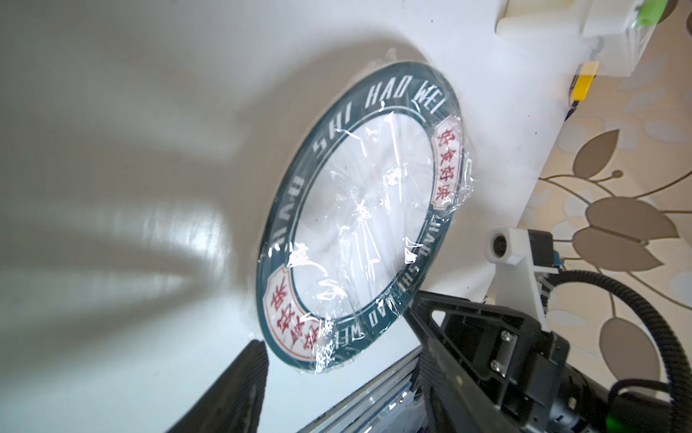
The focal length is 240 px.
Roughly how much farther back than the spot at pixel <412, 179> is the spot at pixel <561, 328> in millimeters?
408
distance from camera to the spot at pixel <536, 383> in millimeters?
165
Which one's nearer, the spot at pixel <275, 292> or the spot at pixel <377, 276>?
spot at pixel <275, 292>
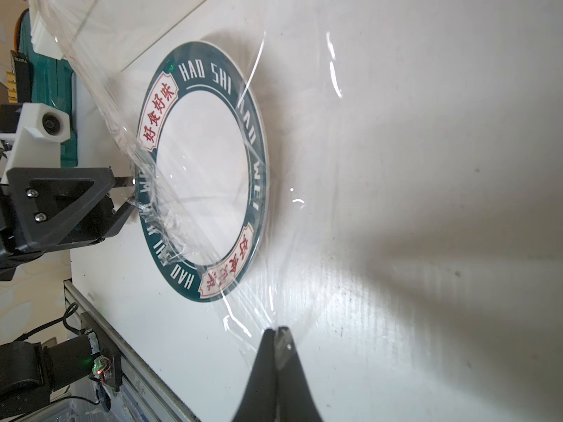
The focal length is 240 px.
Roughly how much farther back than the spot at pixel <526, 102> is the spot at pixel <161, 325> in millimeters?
171
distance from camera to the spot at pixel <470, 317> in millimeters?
94
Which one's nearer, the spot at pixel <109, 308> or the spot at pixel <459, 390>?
spot at pixel <459, 390>
